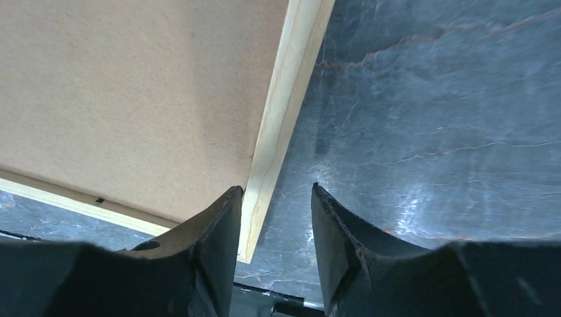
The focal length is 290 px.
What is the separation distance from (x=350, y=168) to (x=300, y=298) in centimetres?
15.9

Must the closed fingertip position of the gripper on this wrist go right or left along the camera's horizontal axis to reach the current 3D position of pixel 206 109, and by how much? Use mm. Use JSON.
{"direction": "left", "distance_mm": 34}

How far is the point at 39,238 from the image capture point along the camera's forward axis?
0.902 ft

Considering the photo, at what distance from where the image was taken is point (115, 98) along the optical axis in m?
0.15

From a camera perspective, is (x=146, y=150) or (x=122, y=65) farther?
(x=146, y=150)

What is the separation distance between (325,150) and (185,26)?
3.50 inches

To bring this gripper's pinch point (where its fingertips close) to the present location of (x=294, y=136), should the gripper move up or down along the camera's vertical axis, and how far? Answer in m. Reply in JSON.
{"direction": "up", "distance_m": 0.029}

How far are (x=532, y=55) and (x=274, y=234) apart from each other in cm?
16.9

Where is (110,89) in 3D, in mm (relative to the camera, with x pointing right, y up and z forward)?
(-86, 36, 145)

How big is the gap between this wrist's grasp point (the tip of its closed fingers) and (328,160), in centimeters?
3.4

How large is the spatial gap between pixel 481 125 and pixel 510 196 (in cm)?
5.1

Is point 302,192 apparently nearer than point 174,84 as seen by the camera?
No

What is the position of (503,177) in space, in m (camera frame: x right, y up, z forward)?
(0.114, -0.009, 0.144)

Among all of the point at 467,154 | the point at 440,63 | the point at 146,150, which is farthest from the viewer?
the point at 146,150

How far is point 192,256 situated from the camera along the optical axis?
62 mm

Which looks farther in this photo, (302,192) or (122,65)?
(302,192)

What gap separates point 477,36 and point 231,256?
12.6 centimetres

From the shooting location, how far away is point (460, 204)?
0.523 feet

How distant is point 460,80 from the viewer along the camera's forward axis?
0.12 m

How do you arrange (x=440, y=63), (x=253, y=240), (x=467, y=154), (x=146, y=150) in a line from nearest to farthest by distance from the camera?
(x=440, y=63)
(x=467, y=154)
(x=146, y=150)
(x=253, y=240)

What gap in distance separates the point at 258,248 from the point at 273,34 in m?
0.16

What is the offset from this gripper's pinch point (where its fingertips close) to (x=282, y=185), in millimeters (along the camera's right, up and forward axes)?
(4, 1, 25)

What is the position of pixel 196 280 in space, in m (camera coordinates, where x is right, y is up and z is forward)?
(-0.018, -0.027, 0.064)

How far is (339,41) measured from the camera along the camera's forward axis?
11.8 cm

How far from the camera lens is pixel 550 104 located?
11.9 centimetres

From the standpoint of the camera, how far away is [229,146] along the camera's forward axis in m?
0.15

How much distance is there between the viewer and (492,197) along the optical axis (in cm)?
15.3
